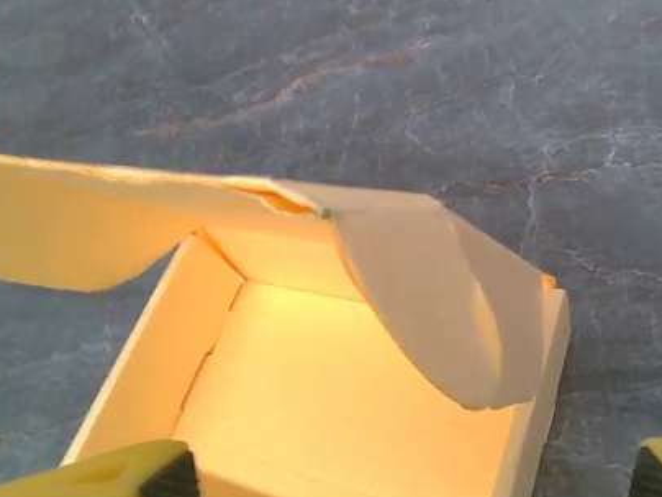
By my estimate, the paper box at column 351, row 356 is 25.4 centimeters from the camera.
I need to move sideways to line up with the paper box, and the move is 2.4 centimeters left.
